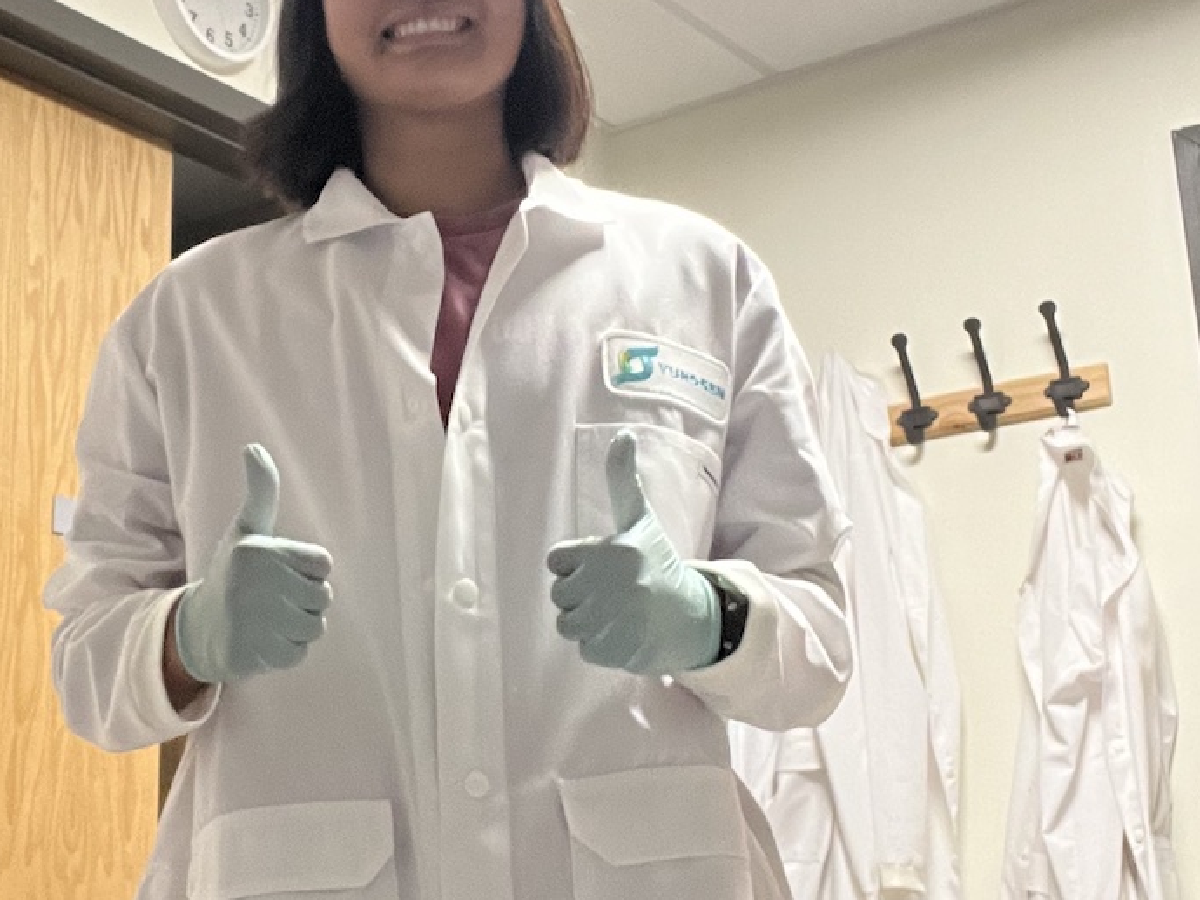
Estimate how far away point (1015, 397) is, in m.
3.02
